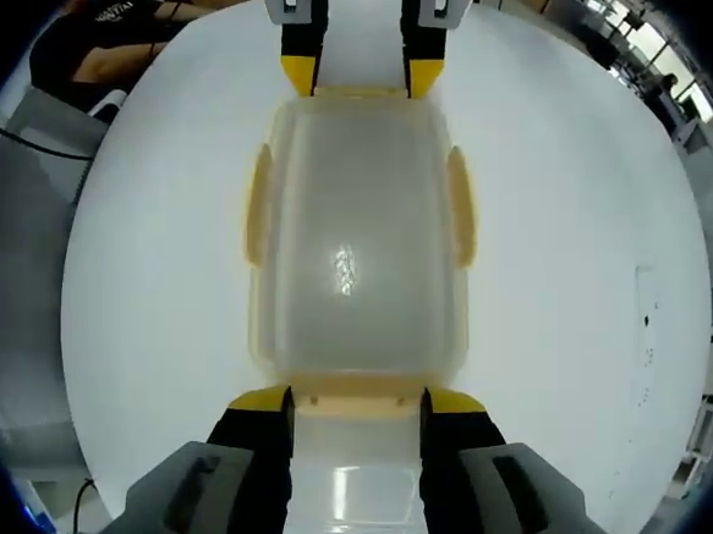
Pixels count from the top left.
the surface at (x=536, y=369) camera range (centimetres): 12
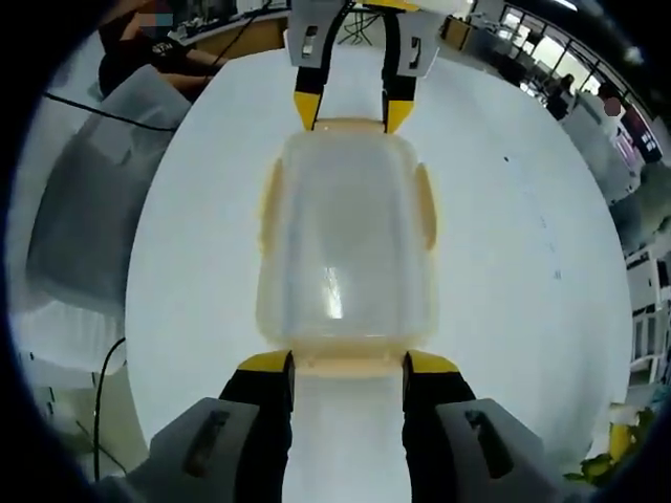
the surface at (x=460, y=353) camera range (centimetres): 18
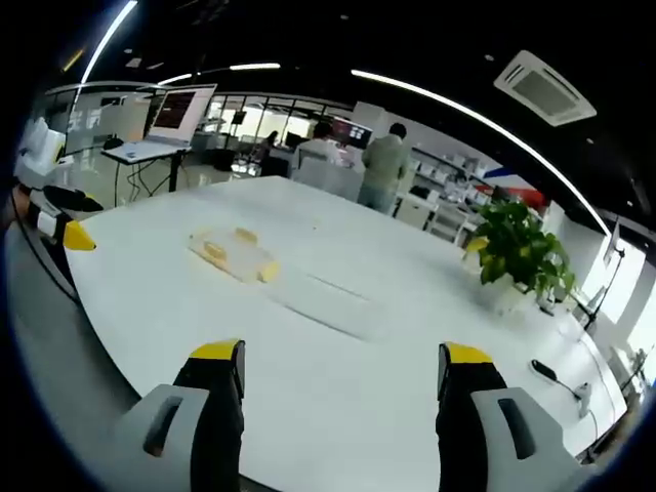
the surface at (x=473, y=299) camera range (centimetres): 56
